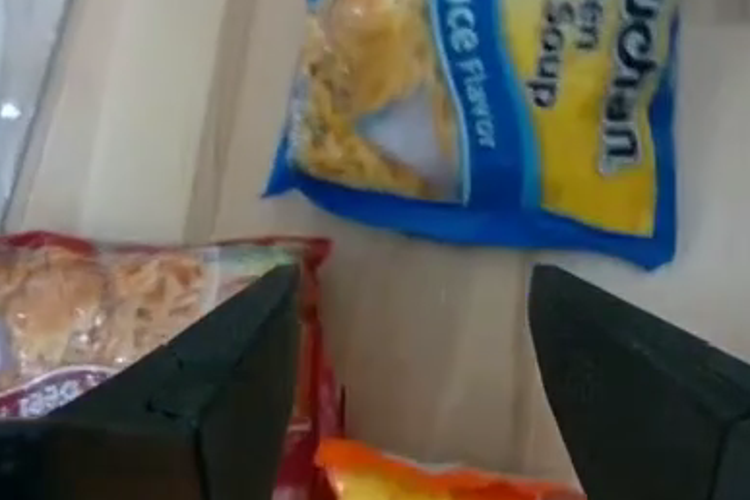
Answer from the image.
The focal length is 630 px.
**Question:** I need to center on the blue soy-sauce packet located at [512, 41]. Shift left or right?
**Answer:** right

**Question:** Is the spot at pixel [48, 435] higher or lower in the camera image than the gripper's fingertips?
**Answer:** lower

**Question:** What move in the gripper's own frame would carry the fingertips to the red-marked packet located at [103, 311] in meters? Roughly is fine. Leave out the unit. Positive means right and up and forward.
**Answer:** -0.09, -0.05, +0.07

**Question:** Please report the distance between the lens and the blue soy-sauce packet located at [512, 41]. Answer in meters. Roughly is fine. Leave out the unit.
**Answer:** 0.17

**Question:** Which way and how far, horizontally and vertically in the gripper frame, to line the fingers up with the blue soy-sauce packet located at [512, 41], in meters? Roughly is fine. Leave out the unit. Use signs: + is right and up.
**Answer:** +0.03, +0.03

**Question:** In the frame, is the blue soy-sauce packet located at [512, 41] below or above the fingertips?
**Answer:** above

